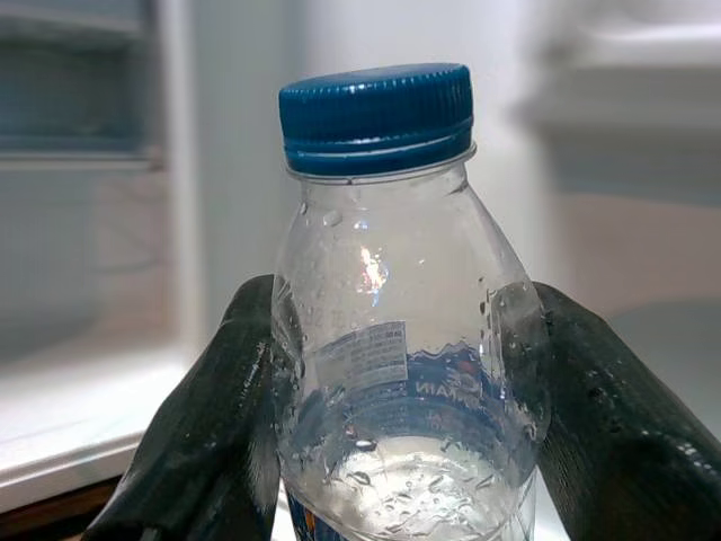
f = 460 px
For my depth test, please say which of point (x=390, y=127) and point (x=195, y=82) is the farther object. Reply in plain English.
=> That would be point (x=195, y=82).
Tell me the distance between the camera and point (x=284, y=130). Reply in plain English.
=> About 7.0 centimeters.
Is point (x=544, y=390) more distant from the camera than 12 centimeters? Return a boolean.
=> False
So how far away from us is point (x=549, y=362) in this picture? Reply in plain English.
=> 7.4 centimeters from the camera.
